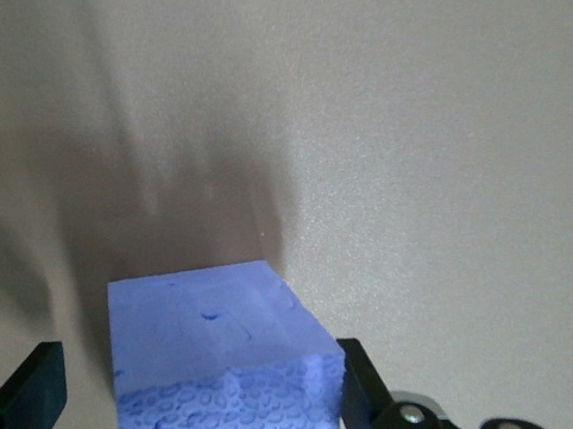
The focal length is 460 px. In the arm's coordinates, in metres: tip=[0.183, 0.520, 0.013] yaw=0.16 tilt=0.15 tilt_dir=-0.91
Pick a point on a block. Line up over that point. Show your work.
Block: pixel (230, 372)
Going straight down, the gripper lands at: (200, 345)
Gap right in the image ≈ 0.007 m
Gap up in the image ≈ 0.022 m, ignoring height (the point only appears below the landing spot because of the viewpoint)
Image right, in the arm's axes = (cos(yaw), sin(yaw)) = (cos(0.16), sin(0.16)) = (0.987, 0.159)
Image up, in the arm's axes = (-sin(yaw), cos(yaw)) = (-0.159, 0.987)
Move = gap right * image right + gap up * image up = 0.007 * (0.987, 0.159) + 0.022 * (-0.159, 0.987) = (0.003, 0.023) m
Target = tip + move = (0.183, 0.520) + (0.003, 0.023) = (0.186, 0.543) m
Distance to move = sqrt(0.003^2 + 0.023^2) = 0.023 m
Already lined up (within 0.02 m)? 0.023 >= 0.02, so no
